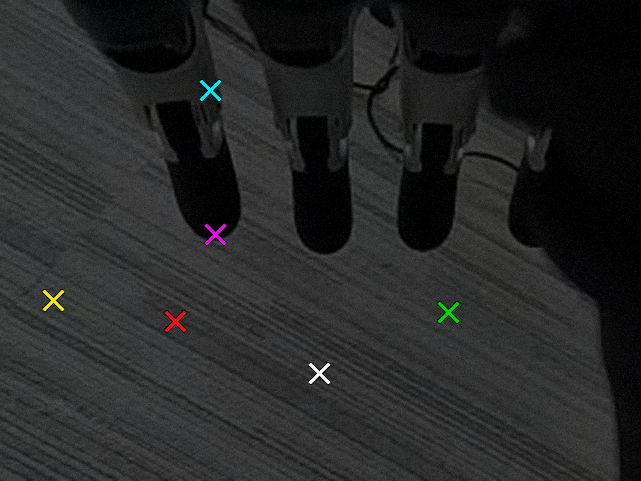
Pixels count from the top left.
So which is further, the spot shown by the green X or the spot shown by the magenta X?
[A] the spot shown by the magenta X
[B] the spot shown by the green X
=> [B]
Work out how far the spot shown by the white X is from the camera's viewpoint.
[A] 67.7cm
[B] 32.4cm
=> [A]
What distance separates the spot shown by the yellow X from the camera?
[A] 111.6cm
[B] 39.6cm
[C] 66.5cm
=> [C]
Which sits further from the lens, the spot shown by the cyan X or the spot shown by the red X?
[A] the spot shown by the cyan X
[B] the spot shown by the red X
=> [B]
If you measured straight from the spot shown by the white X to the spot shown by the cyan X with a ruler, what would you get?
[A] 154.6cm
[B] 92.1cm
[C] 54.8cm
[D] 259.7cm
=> [C]
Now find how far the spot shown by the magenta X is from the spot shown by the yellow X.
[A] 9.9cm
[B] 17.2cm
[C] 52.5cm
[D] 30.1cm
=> [C]
